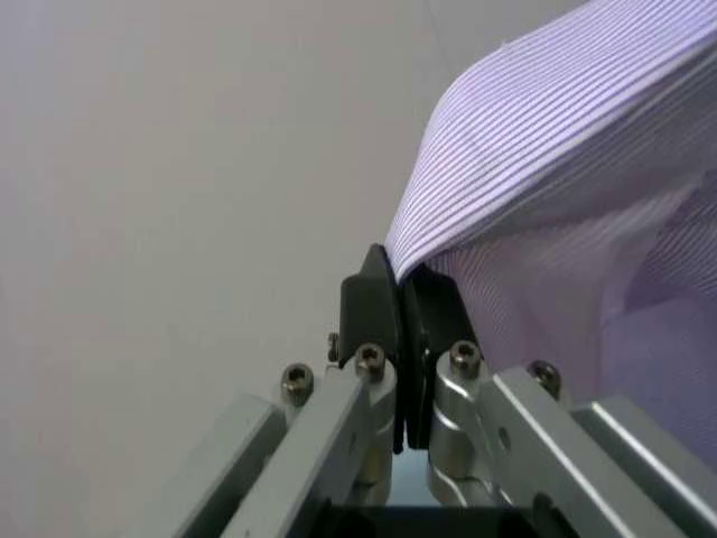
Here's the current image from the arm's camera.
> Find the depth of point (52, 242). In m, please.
The distance between the lens and point (52, 242) is 0.541 m.
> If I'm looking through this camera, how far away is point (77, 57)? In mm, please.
Point (77, 57) is at a depth of 501 mm.
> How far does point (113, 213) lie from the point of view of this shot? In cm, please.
Seen from the camera, point (113, 213) lies at a depth of 53.8 cm.
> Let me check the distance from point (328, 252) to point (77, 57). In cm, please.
The distance from point (328, 252) to point (77, 57) is 40.4 cm.
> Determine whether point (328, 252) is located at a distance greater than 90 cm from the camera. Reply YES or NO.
NO.
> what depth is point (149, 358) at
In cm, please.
Seen from the camera, point (149, 358) lies at a depth of 57.0 cm.
